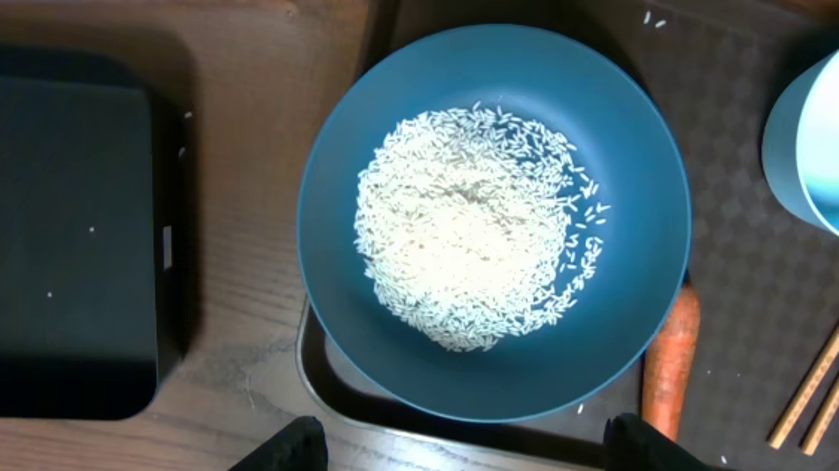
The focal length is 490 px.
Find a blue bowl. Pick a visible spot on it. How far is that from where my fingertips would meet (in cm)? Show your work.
Where the fingertips would meet: pixel (462, 440), depth ~ 9.5 cm
Blue bowl: pixel (517, 67), depth ~ 25.7 cm
Ahead = object depth - fingertip depth = 25.7 - 9.5 = 16.2 cm
Right of the fingertips ~ 2.8 cm
Down from the fingertips ~ -14.1 cm
Distance = sqrt(ahead**2 + right**2 + down**2) = sqrt(16.2**2 + 2.8**2 + (-14.1)**2) = 21.7 cm
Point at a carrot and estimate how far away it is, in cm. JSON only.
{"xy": [669, 352], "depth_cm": 29.1}
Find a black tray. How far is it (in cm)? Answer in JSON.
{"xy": [777, 273], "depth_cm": 31.1}
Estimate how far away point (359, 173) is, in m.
0.275
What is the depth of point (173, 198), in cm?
26.5
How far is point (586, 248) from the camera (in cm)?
29.9
